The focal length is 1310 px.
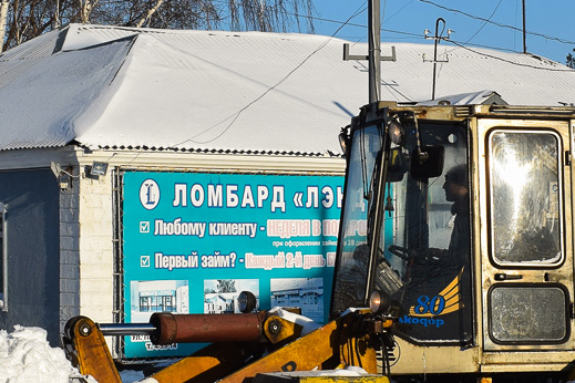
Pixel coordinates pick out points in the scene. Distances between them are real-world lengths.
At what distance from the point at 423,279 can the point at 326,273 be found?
42.4 ft

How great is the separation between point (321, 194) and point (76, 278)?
4.08 m

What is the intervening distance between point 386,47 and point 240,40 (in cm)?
300

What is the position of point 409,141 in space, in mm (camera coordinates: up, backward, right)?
(286, -7429, 692)

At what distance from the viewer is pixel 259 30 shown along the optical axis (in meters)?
31.7

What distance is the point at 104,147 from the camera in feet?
60.2

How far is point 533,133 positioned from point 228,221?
1210 cm

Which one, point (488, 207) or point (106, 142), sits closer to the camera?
point (488, 207)

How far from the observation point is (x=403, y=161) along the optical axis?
7.50 m

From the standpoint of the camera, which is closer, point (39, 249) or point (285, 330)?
point (285, 330)

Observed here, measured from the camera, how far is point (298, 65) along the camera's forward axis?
24288mm

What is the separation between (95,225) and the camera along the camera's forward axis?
1853 cm

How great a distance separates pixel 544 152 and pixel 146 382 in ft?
9.67

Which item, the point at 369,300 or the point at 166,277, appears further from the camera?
the point at 166,277

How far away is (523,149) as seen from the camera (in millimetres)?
7653

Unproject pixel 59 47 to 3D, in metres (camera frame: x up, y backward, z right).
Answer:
(2.71, -24.94, -4.28)

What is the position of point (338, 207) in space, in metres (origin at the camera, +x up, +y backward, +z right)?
(-0.25, -20.39, 0.80)

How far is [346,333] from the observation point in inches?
300

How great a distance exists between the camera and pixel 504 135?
300 inches

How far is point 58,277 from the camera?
18928mm

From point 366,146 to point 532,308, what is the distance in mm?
1373
